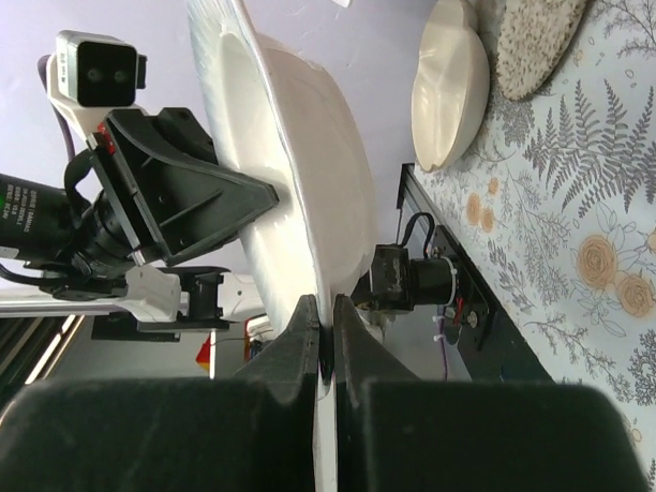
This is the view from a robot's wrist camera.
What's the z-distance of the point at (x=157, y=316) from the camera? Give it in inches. 21.2 in
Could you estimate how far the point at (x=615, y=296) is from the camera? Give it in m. 0.283 m
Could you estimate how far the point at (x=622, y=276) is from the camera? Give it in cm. 27.8 cm
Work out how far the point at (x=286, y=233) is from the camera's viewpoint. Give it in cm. 24.2 cm
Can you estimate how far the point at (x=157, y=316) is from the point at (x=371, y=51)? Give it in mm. 525 mm
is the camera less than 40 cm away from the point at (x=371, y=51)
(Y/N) N
